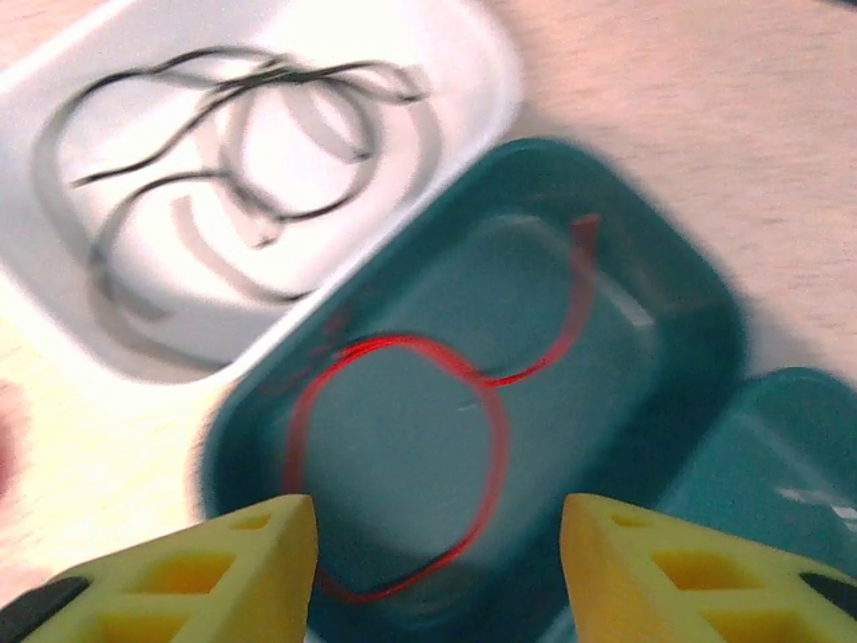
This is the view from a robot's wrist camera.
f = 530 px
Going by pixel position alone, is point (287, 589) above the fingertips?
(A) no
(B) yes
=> (A) no
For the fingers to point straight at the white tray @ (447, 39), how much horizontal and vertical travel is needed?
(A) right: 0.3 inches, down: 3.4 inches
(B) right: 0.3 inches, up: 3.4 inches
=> (B) right: 0.3 inches, up: 3.4 inches
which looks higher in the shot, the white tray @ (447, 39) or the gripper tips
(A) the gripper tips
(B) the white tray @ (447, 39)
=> (B) the white tray @ (447, 39)
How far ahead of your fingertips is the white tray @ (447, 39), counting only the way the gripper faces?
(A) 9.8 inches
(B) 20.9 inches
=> (A) 9.8 inches
